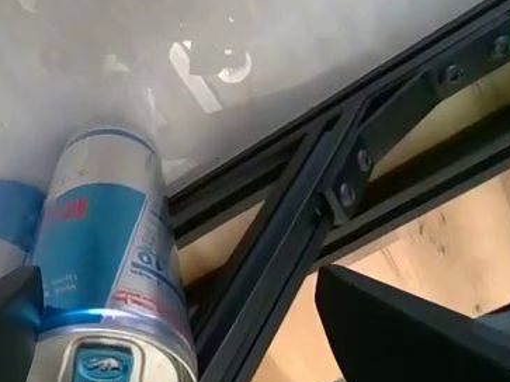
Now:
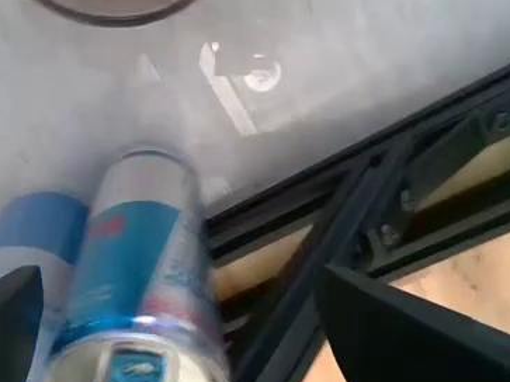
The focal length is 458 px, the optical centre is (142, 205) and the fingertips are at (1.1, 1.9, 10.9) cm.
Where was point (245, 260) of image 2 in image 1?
[209, 236]
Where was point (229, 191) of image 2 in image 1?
[190, 167]
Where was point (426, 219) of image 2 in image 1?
[387, 183]
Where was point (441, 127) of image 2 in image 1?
[393, 85]
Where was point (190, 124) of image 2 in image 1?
[147, 99]
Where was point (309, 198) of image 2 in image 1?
[269, 168]
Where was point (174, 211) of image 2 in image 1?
[139, 195]
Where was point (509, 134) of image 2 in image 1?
[461, 86]
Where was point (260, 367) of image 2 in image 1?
[212, 355]
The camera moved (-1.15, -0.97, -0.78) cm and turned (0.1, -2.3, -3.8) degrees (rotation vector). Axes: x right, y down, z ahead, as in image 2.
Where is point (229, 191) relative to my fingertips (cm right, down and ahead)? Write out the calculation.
Same point in image 1: (190, 167)
Lens distortion: small
With the camera's turn undone = (190, 167) rotated by (-0.1, 2.3, 3.8) degrees = (211, 172)
Disparity in y = 172 - 191 = -19 px
Pixels from centre = 172 - 205 = -33 px
Depth = (focal length × move down - pixels from centre × move ahead) / disparity = (458 × (-0.97) - (-33) × (-0.78)) / (-19) = (-444.26 - 25.74) / (-19) = -470 / (-19) = 24.7 cm
Right of the camera = (x - centre x) × depth / focal length = (229 - 142) × 24.7 / 458 = 4.7 cm
Down from the camera = (y - centre y) × depth / focal length = (191 - 205) × 24.7 / 458 = -0.8 cm
Offset = (right, down, depth) - fingertips = (4.7, -0.8, 24.7) - (1.1, 1.9, 10.9) = (3.6, -2.7, 13.8) cm
Is that point where the fingertips would close? no
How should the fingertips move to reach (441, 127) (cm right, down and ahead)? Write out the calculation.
Same point in image 1: (393, 85)
Lens distortion: small
With the camera's turn undone = (393, 85) rotated by (-0.1, 2.3, 3.8) degrees = (425, 101)
Disparity in y = 101 - 127 = -26 px
Pixels from centre = 101 - 205 = -104 px
Depth = (focal length × move down - pixels from centre × move ahead) / disparity = (458 × (-0.97) - (-104) × (-0.78)) / (-26) = (-444.26 - 81.12) / (-26) = -525.38 / (-26) = 20.2 cm
Right of the camera ≈ 13.4 cm
Down from the camera ≈ -3.5 cm
Offset = (right, down, depth) - fingertips = (13.4, -3.5, 20.2) - (1.1, 1.9, 10.9) = (12.3, -5.4, 9.3) cm
Is that point where the fingertips would close? no
